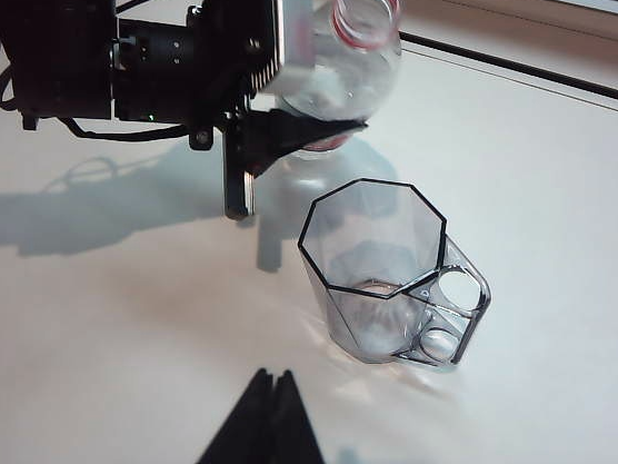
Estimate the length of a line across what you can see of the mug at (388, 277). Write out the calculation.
Real size ~ 13.1 cm
Edge pixels: (332, 191), (446, 366)
Size in pixels = sqrt((446 - 332)**2 + (366 - 191)**2) = 209 px
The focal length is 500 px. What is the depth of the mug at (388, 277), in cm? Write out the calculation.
Depth = focal length * real size / size in pixels = 500 * 13.1 / 209 = 31.3 cm
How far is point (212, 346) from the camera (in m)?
0.353
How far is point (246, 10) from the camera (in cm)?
24.4
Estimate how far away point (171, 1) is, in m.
0.678
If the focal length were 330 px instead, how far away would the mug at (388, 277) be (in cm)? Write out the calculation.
Depth = focal length * real size / size in pixels = 330 * 13.1 / 209 = 20.7 cm
